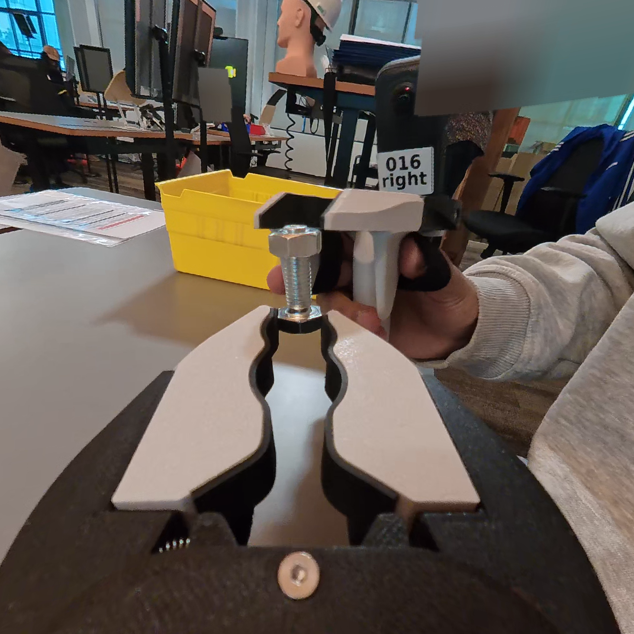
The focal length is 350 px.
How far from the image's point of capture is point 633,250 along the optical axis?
262 millimetres

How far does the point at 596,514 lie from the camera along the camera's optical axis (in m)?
0.191

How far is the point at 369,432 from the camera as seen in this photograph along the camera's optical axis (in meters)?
0.076

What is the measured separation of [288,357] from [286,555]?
0.862 feet

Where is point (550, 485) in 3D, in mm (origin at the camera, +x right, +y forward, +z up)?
(144, 216, -107)

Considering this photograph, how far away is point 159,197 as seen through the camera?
3.164 m

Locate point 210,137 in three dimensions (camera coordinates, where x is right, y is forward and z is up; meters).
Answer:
(-0.982, 3.262, 1.611)

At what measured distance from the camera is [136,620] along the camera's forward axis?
1.66 inches

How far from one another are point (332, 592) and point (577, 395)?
0.814 ft

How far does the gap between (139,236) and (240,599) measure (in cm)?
58.8

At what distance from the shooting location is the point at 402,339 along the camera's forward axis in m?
0.268

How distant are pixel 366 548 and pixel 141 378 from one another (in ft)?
0.820

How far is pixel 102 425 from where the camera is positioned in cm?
21.3

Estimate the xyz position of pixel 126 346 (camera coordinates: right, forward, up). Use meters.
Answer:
(-0.164, 0.291, -0.028)

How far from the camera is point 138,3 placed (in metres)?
0.894

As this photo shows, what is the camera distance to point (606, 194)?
1.933m

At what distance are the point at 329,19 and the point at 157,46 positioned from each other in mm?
882

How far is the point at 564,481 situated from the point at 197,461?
0.239 metres
